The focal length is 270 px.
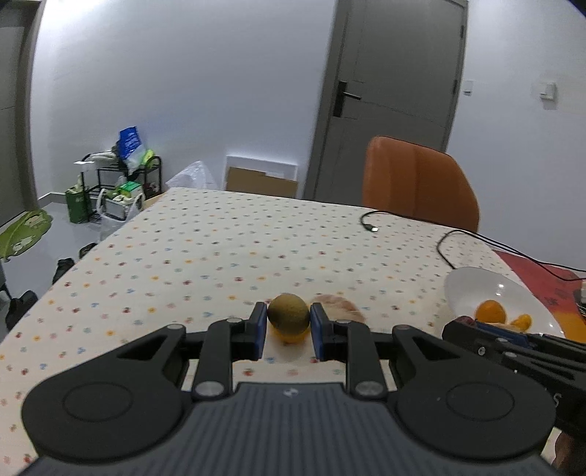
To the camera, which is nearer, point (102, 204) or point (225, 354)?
point (225, 354)

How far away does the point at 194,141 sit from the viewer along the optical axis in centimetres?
160.7

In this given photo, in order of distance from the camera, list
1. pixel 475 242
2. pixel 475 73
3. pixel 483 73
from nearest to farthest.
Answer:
pixel 475 242
pixel 483 73
pixel 475 73

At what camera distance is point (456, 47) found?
1.185 metres

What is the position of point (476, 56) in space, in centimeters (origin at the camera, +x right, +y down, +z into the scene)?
(114.8, -115.5, 107.2)

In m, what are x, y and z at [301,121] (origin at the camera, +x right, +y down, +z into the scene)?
(0.070, -0.748, 1.539)

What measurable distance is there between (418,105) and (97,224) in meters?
2.393

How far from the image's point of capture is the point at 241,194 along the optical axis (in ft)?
1.696

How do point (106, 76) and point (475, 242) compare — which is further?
point (106, 76)

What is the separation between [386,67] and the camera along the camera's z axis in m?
1.331

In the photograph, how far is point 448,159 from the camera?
71.4 cm

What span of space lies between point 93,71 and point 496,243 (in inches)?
97.51

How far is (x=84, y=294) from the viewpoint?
0.218m

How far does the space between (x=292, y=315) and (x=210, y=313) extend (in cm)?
12.7

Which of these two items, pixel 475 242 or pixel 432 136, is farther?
pixel 432 136

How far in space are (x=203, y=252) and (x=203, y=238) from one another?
0.111ft

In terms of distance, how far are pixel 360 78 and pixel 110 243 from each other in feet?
5.289

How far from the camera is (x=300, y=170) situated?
168.6 cm

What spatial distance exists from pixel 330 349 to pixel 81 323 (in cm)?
22.7

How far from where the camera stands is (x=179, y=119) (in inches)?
60.36

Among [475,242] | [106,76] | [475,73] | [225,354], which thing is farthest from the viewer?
[106,76]

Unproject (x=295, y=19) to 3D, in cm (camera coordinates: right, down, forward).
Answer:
(3.2, -134.5, 122.1)

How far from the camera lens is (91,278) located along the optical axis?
240mm
